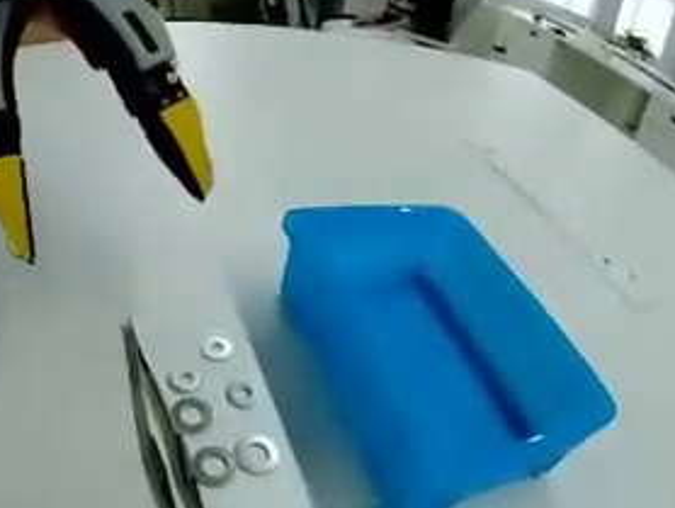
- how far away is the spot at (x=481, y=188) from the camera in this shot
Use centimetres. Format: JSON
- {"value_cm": 49.9}
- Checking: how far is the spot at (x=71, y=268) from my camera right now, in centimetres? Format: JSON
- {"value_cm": 27.1}
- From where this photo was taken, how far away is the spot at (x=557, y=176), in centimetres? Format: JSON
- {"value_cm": 59.8}
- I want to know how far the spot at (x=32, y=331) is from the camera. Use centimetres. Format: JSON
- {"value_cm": 22.7}
